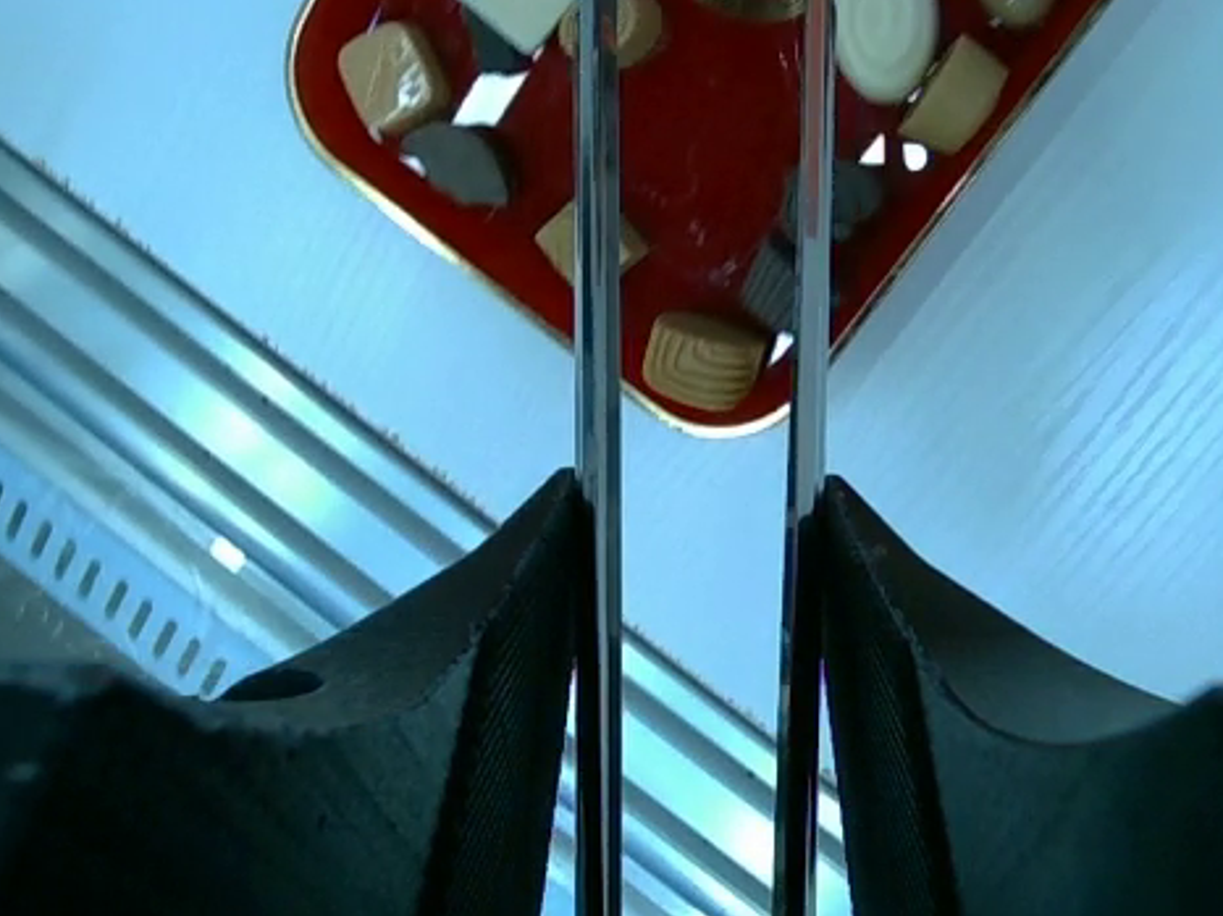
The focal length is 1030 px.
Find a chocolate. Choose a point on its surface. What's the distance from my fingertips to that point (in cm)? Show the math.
Where the fingertips would meet: at (698, 493), depth: about 14.9 cm
Chocolate: at (885, 17), depth: about 24.1 cm
Forward = object depth - fingertip depth = 24.1 - 14.9 = 9.2 cm
Right of the fingertips: about 4.2 cm
Down from the fingertips: about -10.1 cm
Straight-line distance = sqrt(forward^2 + right^2 + down^2) = sqrt(9.2^2 + 4.2^2 + (-10.1)^2) = 14.3 cm
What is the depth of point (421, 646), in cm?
8.3
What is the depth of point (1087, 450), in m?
0.268
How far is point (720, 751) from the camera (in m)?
0.313
